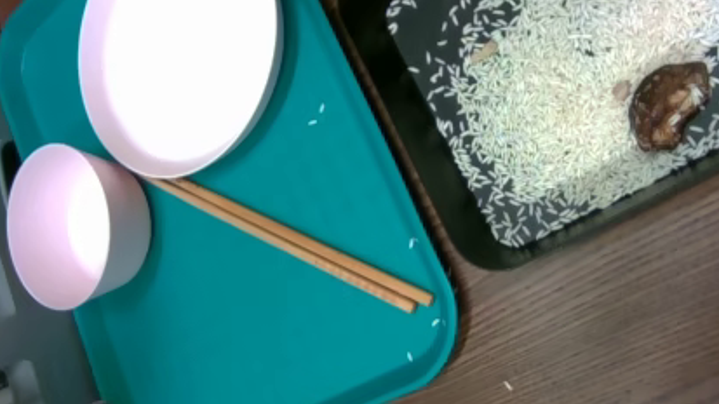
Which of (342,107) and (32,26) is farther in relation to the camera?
(32,26)

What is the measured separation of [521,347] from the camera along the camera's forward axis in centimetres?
30.3

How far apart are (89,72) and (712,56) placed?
419mm

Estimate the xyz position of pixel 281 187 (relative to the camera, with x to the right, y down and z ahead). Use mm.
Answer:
(-51, -9, 380)

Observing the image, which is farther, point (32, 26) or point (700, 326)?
point (32, 26)

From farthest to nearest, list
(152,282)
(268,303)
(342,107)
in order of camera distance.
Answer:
(152,282), (268,303), (342,107)

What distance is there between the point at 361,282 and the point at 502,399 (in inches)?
4.17

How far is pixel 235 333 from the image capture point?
1.308 feet

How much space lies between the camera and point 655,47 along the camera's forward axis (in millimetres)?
271

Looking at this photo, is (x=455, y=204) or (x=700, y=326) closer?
(x=700, y=326)

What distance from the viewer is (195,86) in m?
0.413

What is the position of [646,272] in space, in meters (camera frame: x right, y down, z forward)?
(0.144, 0.035, 0.273)

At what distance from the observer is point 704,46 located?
26.0cm

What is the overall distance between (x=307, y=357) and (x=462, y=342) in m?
0.107

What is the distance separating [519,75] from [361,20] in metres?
0.099

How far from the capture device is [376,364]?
34.4 cm

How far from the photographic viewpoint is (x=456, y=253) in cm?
32.1

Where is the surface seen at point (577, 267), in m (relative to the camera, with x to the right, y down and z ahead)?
(0.115, 0.034, 0.290)

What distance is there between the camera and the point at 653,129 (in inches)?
10.14

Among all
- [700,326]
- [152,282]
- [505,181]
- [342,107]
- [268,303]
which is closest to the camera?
[700,326]

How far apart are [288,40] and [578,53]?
186mm

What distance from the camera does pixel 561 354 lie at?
0.293 meters

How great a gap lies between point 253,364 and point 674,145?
29.3cm
